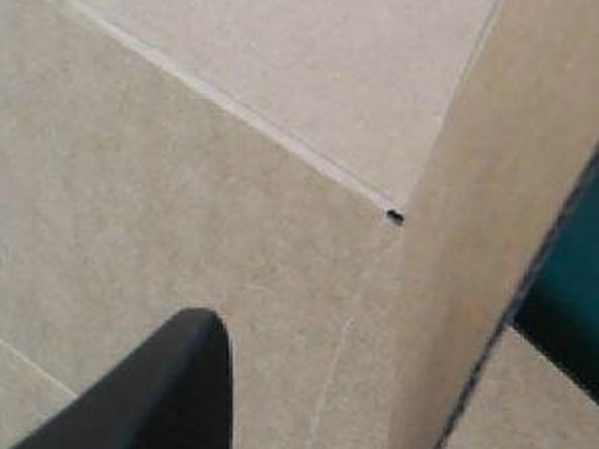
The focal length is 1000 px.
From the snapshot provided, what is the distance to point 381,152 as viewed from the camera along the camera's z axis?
0.746 feet

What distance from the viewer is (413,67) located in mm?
210

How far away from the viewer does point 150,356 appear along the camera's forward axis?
0.356 feet

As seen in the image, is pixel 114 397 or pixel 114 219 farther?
pixel 114 219

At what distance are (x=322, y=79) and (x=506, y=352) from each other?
0.257 ft

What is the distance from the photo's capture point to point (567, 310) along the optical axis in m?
0.22

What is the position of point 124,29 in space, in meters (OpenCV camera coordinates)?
(-0.043, -0.049, 0.254)

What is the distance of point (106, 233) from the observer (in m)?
0.30

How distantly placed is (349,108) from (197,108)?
0.05m

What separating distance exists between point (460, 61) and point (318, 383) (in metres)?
0.12

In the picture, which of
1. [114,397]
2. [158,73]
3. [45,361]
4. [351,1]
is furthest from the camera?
[45,361]

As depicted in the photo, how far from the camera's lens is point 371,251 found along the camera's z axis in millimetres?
246

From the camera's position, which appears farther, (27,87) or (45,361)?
(45,361)

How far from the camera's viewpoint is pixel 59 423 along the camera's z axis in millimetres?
97

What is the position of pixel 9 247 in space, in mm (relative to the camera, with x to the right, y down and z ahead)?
(-88, 6, 326)

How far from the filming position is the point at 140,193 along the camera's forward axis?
28.2cm

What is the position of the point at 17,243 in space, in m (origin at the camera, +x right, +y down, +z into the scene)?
(-0.085, 0.005, 0.323)

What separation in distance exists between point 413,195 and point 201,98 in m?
0.06

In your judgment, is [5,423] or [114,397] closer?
[114,397]

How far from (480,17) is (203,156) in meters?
0.09

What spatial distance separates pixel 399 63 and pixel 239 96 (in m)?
0.05

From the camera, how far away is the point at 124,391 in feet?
0.33

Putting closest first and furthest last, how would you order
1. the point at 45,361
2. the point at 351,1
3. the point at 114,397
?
the point at 114,397, the point at 351,1, the point at 45,361
